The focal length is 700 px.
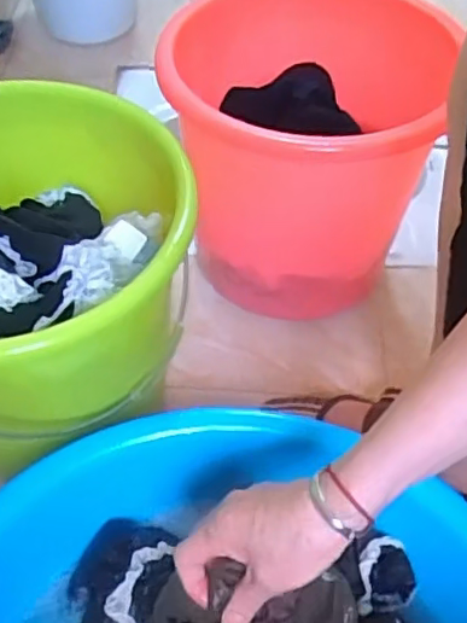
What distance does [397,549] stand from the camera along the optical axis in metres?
0.584

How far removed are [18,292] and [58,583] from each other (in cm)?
26.5

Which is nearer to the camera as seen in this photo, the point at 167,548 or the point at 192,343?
the point at 167,548

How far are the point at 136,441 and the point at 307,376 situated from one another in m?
0.299

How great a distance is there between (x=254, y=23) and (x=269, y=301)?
32.0cm

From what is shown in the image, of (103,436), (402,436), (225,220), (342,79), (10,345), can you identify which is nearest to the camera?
(402,436)

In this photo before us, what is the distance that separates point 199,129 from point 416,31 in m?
0.330

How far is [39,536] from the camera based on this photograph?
58.8 cm

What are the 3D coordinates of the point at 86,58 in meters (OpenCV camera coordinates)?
(-0.261, -0.448, 1.237)

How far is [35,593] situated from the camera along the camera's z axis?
1.966 feet

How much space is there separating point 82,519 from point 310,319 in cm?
39.8

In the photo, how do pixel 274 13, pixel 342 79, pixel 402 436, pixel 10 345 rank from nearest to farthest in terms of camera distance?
pixel 402 436
pixel 10 345
pixel 274 13
pixel 342 79

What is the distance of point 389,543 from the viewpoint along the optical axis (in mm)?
585

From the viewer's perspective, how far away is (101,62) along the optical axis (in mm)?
1252

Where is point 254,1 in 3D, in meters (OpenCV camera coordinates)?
(0.023, -0.346, 0.785)

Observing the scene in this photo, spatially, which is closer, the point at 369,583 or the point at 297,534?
the point at 297,534

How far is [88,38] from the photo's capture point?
1.203 m

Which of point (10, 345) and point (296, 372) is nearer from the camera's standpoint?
point (10, 345)

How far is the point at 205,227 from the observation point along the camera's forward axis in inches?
29.67

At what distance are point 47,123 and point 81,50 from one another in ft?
2.042

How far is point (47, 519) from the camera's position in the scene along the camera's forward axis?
58.6 centimetres

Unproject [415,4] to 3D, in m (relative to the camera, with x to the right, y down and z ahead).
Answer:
(0.200, -0.337, 0.774)
